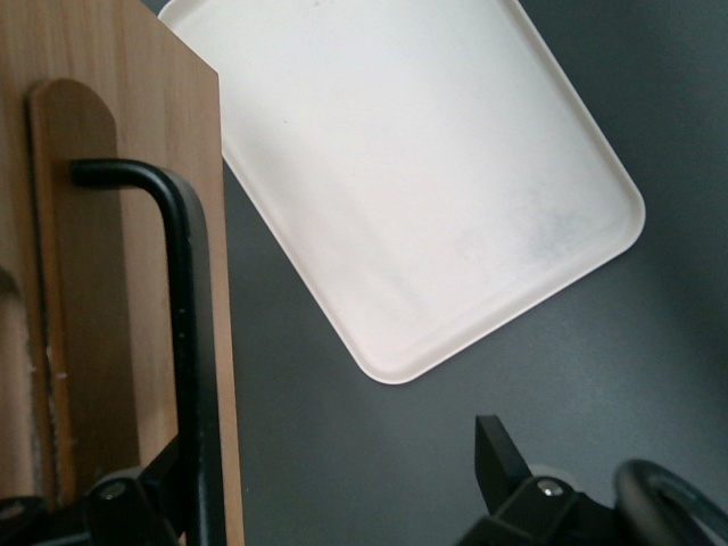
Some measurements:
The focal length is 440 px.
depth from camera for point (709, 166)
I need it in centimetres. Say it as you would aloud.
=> thirty-five centimetres
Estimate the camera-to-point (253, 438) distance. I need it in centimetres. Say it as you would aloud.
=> forty centimetres
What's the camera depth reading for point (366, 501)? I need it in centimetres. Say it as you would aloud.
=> forty centimetres
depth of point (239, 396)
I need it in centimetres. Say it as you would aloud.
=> forty centimetres
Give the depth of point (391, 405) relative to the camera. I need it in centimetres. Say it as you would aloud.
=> thirty-nine centimetres
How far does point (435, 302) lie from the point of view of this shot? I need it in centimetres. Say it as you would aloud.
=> thirty-eight centimetres
